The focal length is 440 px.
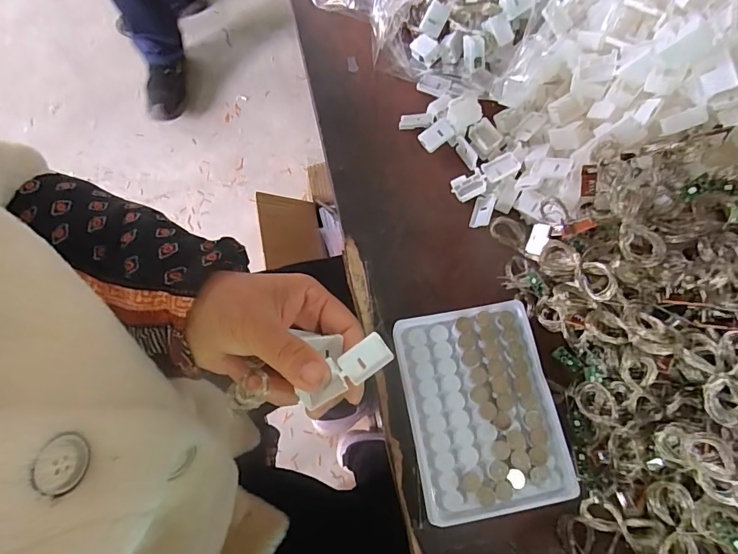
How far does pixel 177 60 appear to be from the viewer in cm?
116.8

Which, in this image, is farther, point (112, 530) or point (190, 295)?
point (190, 295)

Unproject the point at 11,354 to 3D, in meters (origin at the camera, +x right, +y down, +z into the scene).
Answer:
(-0.150, 0.033, 0.185)

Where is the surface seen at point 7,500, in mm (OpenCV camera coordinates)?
(-129, 80, 157)

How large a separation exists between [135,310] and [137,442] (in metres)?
0.08

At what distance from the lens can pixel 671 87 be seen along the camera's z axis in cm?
28.4

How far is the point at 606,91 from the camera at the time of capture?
31.7 cm

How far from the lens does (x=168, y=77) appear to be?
1173 mm

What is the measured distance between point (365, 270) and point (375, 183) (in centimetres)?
7.9

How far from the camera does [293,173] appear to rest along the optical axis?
1175mm

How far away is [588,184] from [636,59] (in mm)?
88

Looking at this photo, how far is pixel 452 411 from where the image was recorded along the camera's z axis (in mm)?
293

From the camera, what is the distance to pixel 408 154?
380 millimetres

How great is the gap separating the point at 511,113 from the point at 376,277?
0.590 ft

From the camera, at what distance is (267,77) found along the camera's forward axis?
128.4 cm

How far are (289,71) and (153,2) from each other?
371 millimetres

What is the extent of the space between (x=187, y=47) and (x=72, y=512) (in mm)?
1418

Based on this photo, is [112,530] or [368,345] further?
[368,345]

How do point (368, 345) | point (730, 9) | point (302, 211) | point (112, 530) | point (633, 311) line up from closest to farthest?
1. point (112, 530)
2. point (368, 345)
3. point (633, 311)
4. point (730, 9)
5. point (302, 211)

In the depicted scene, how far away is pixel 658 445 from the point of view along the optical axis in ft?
0.88

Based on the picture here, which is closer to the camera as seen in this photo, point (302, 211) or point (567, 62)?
point (567, 62)

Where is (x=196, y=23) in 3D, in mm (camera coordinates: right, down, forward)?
(-526, -776, 1342)

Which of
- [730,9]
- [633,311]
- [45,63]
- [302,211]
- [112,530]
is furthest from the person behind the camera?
[45,63]
